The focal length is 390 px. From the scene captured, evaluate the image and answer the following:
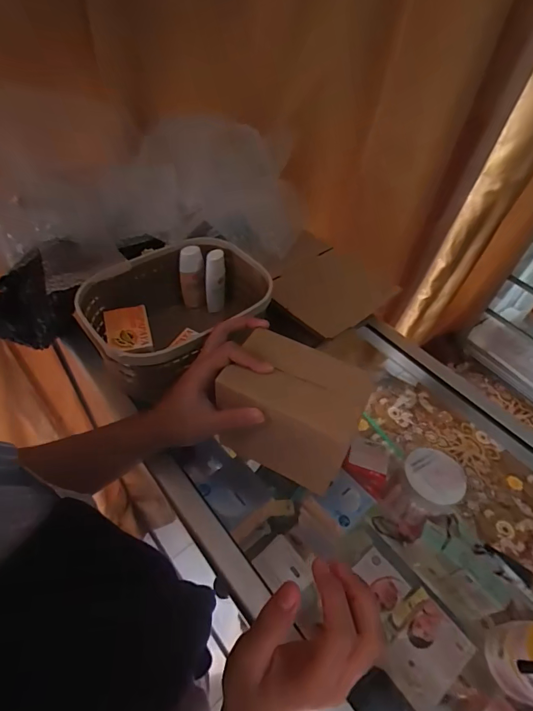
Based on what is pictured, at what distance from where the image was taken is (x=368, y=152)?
2.644ft

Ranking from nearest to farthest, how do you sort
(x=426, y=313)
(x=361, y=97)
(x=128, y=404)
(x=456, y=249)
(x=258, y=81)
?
(x=128, y=404)
(x=258, y=81)
(x=361, y=97)
(x=456, y=249)
(x=426, y=313)

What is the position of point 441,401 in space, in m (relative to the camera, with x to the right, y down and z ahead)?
(0.733, 0.194, 1.652)

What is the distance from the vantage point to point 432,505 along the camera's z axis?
52.4cm

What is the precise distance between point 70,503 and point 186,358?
0.20m

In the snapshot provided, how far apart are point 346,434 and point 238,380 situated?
10.7 cm

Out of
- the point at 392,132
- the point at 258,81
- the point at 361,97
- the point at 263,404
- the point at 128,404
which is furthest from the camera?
the point at 392,132

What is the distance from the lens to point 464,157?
82.1 centimetres

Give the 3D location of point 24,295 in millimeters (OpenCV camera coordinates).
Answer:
(-329, -82, 535)

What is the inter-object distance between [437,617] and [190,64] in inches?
30.56

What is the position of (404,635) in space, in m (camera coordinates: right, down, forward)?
(0.172, 0.349, 0.490)

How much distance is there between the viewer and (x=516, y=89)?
0.70 metres

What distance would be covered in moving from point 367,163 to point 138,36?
52.5 cm

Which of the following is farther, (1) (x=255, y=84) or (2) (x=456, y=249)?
(2) (x=456, y=249)

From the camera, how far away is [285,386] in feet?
1.17

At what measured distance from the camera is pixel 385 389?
172.6cm

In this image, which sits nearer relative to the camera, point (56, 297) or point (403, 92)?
point (56, 297)

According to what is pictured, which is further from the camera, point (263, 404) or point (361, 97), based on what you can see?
point (361, 97)

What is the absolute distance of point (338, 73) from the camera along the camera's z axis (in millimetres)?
601

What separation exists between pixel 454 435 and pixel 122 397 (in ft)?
4.99

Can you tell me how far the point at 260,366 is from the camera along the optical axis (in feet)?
1.20

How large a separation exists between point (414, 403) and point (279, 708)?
157.3 centimetres

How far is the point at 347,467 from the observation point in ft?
1.84
